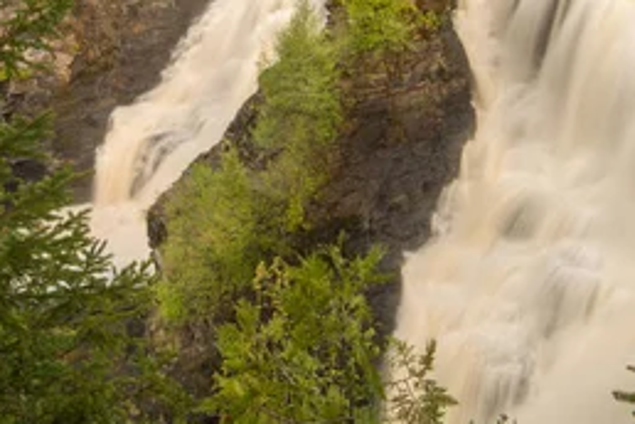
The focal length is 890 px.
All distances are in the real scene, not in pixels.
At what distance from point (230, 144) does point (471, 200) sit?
7.10 metres

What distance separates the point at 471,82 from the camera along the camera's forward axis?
25698 millimetres

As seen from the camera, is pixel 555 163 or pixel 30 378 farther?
pixel 555 163

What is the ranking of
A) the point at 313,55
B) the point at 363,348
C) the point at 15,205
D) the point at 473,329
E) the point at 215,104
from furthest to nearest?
the point at 215,104
the point at 313,55
the point at 473,329
the point at 15,205
the point at 363,348

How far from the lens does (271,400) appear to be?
208 inches

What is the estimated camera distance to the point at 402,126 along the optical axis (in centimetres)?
2474

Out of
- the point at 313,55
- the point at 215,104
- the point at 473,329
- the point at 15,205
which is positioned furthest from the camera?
the point at 215,104

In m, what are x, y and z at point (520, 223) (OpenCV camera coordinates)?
(4.94, 0.24, 21.74)

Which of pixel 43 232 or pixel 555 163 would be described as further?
pixel 555 163

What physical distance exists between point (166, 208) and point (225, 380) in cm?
2013

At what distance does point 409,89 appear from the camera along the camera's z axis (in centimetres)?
2535

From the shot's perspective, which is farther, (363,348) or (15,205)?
(15,205)

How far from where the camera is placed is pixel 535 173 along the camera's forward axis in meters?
23.0

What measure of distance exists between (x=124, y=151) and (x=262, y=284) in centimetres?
1159

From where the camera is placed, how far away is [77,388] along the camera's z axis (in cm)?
648

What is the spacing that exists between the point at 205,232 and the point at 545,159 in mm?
9004

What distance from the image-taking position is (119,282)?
6731 mm

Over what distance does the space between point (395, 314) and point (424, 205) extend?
132 inches

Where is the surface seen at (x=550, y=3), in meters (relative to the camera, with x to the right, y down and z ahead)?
(6.75, -6.05, 25.39)

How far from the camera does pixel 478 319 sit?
19.8m

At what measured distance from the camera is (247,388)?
5368mm

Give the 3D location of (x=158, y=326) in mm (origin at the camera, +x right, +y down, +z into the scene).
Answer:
(-3927, 2791, 22340)

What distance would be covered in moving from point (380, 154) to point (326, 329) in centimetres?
1934
